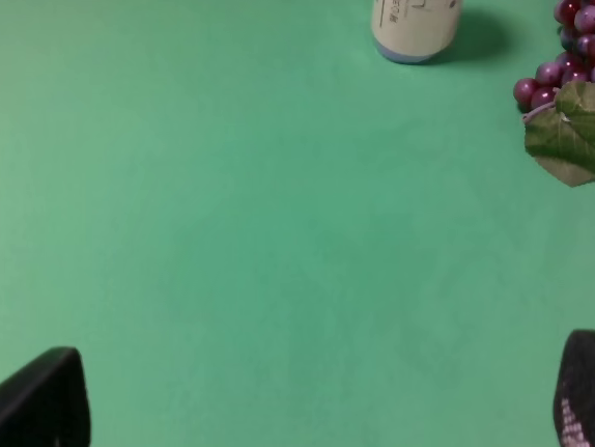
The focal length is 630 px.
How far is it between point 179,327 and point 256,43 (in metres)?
0.23

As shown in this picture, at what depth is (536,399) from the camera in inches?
13.03

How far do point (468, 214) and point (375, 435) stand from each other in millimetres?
150

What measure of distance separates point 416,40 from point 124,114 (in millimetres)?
207

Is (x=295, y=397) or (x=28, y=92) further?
(x=28, y=92)

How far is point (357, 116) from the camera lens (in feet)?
1.43

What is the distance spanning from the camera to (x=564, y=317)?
1.169 feet

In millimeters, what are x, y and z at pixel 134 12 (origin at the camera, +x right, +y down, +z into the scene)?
(-128, -165, 498)

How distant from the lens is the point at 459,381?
336mm

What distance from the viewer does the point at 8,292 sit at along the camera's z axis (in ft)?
1.20

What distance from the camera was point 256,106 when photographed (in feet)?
1.45

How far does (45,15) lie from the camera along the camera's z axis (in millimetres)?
497

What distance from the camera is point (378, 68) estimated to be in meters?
0.46

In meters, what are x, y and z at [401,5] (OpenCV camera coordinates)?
(0.068, -0.142, 0.414)

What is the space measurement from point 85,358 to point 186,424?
69mm

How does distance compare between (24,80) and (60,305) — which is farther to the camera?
(24,80)

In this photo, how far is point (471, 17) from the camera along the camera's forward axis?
48.6cm

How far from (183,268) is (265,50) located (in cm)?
18.9

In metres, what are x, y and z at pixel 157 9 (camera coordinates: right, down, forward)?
(-0.110, -0.167, 0.499)

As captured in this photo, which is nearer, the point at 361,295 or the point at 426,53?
the point at 361,295

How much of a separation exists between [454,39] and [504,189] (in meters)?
0.14
